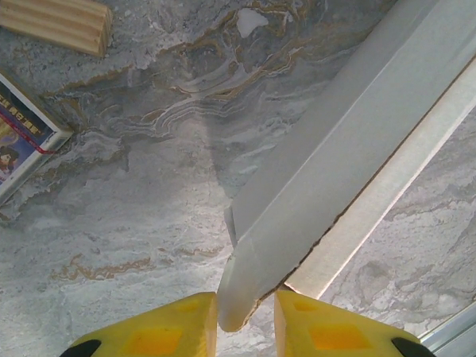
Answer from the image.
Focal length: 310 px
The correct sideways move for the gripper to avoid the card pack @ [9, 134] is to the right.
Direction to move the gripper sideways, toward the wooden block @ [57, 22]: left.
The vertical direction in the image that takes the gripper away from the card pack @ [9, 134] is down.
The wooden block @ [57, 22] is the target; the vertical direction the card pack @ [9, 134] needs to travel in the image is up.
